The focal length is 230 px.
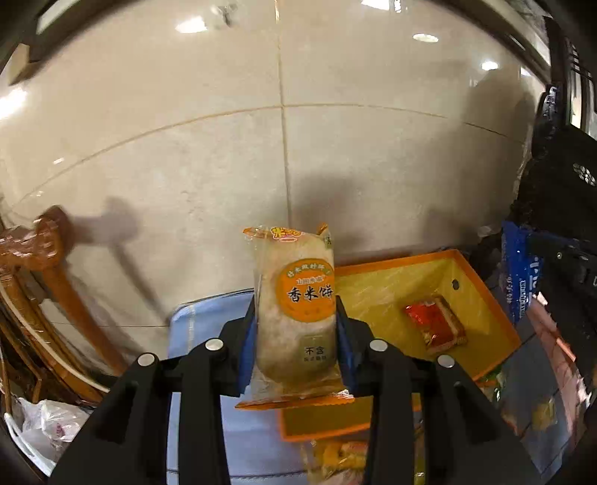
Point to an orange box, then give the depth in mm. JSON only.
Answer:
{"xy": [479, 323], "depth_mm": 276}

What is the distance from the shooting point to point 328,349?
0.311 feet

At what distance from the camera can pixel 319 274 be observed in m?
0.11

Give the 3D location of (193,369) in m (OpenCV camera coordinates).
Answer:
(-0.033, 0.039, 0.062)

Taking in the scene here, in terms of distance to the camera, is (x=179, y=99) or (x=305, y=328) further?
(x=179, y=99)

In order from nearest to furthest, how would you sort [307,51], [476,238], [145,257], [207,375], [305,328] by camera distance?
[207,375] → [305,328] → [307,51] → [145,257] → [476,238]

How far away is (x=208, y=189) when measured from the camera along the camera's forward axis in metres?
0.27

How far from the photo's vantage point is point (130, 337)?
440 mm

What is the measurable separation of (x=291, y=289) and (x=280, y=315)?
0.043 feet

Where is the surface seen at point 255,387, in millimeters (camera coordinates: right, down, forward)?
(-19, 64, 91)

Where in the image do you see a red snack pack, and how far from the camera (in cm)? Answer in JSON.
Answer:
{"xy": [435, 325], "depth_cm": 33.8}

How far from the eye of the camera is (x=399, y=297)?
37.9 cm

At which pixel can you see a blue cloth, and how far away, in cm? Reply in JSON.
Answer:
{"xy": [202, 321], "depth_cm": 37.4}

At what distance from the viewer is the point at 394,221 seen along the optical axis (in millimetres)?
346

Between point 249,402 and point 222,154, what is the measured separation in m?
0.25

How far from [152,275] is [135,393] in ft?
1.16

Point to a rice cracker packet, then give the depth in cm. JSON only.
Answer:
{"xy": [295, 313], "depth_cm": 10.1}

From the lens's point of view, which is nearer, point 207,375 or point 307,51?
point 207,375

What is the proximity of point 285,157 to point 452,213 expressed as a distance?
1.057 ft

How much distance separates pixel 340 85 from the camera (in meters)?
0.20

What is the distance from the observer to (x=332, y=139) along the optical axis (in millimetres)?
250
